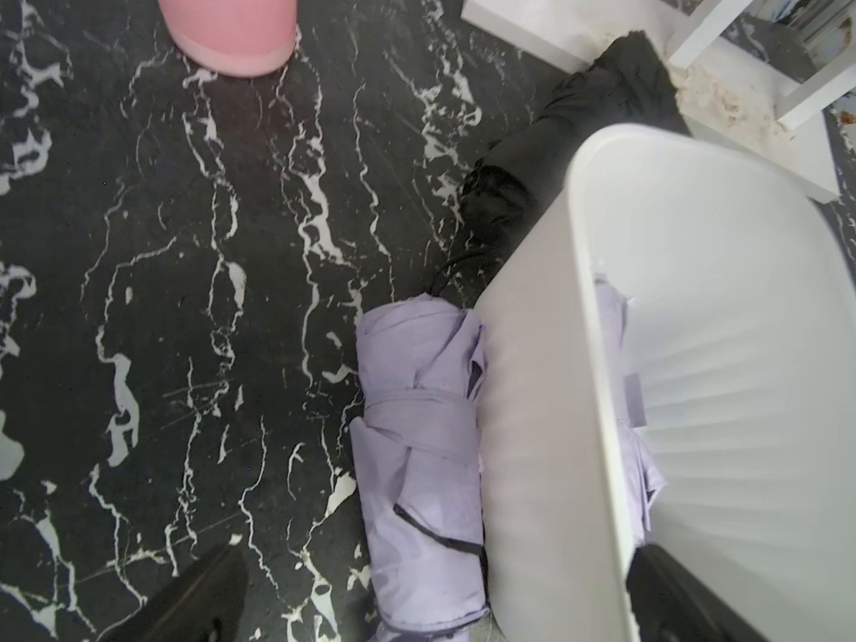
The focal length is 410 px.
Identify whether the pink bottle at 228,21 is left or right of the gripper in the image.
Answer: left
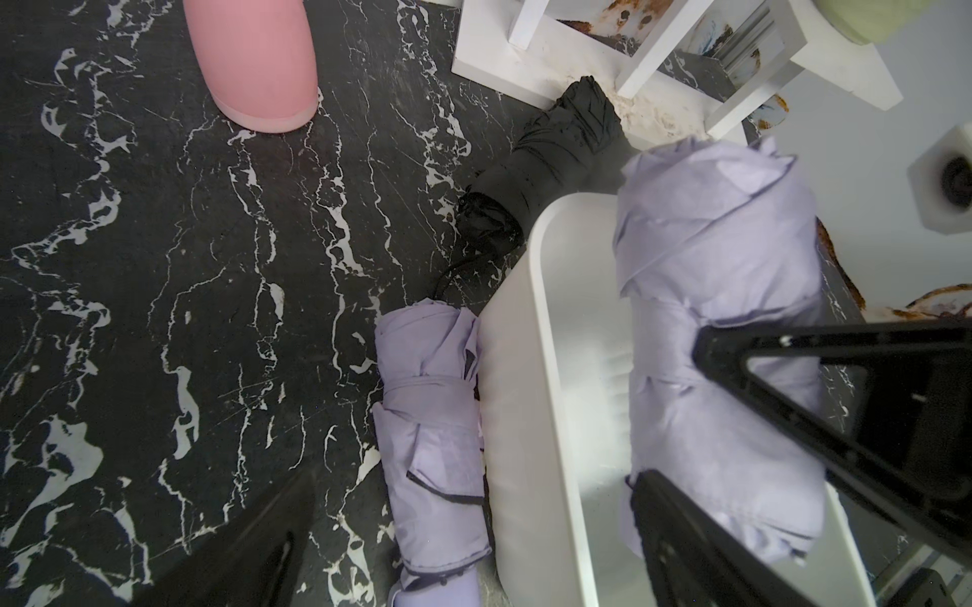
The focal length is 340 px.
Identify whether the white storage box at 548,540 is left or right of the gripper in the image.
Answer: right
